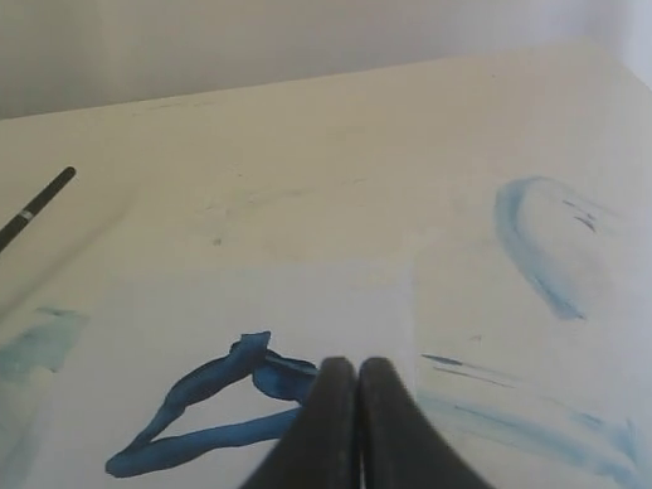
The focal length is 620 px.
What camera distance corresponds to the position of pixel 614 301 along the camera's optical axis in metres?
0.349

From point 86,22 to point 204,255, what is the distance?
0.438m

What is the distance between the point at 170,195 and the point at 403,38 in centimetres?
37.7

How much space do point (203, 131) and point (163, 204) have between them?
0.466ft

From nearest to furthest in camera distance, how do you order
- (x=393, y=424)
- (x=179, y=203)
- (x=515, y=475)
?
(x=393, y=424)
(x=515, y=475)
(x=179, y=203)

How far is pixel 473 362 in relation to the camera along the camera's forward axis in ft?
1.078

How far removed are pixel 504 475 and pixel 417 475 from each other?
214 millimetres

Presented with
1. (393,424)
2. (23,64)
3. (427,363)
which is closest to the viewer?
(393,424)

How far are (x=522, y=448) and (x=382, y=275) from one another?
0.488 ft

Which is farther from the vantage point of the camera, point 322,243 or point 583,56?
point 583,56

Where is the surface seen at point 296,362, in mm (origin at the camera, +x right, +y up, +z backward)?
(-17, -66, -349)

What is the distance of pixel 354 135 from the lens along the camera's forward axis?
57.8 centimetres

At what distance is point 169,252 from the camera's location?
1.510 ft

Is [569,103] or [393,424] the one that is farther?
[569,103]

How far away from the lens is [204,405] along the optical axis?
1.092ft

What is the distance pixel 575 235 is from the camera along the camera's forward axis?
40.6cm

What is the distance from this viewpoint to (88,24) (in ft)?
2.430

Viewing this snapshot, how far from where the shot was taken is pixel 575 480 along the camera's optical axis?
0.265 m

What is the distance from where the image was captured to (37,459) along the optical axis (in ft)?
1.053

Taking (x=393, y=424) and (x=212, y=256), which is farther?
(x=212, y=256)

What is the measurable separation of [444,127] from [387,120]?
0.060 metres

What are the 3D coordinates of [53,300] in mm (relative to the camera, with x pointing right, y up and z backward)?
(-186, -38, -433)

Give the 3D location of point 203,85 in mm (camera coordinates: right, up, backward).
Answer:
(-153, 200, -784)
